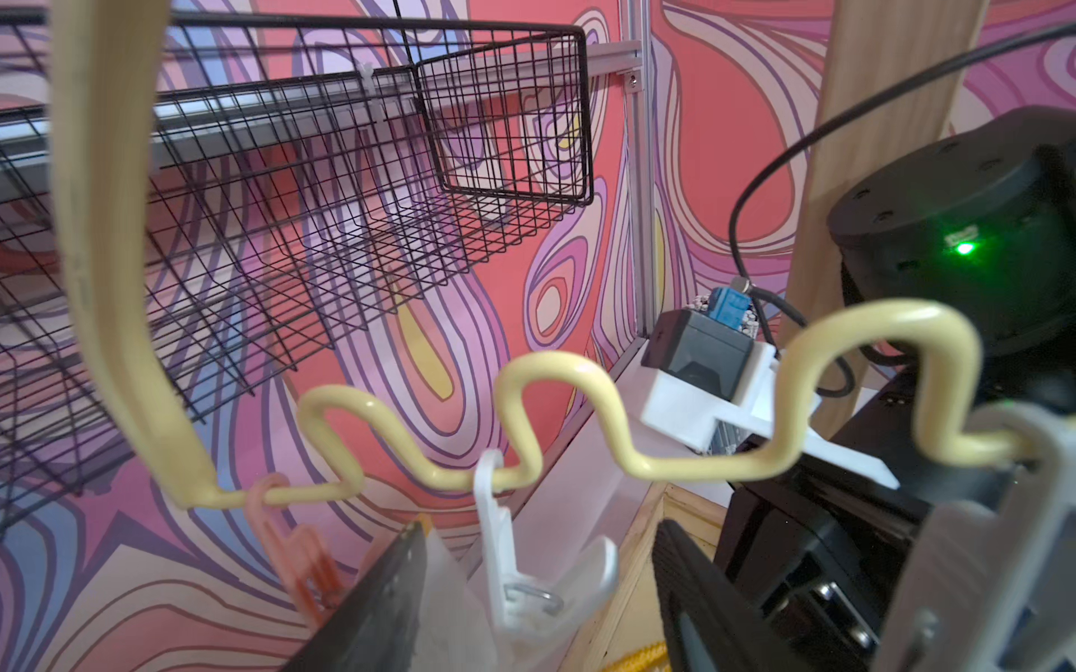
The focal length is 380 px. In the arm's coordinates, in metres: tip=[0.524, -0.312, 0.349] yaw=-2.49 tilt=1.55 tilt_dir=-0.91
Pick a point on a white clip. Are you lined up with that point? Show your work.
White clip: at (525, 582)
Spot straight below the gripper: (541, 542)
Gap right in the image ≈ -0.005 m
Gap up in the image ≈ -0.004 m
Image right, in the arm's axes = (cos(yaw), sin(yaw)) = (cos(-2.49), sin(-2.49)) = (-0.795, -0.606)
Image up, in the arm's axes = (-sin(yaw), cos(yaw)) = (0.606, -0.795)
Move = gap right · image right + gap up · image up = -0.005 · (-0.795, -0.606) + (-0.004) · (0.606, -0.795) = (0.002, 0.006) m
Goal = tip + move = (0.524, -0.312) + (0.002, 0.006) = (0.526, -0.306) m
Distance to move = √(0.002² + 0.006²) = 0.006 m
Lined up (within 0.02 m)? 0.006 < 0.02, so yes
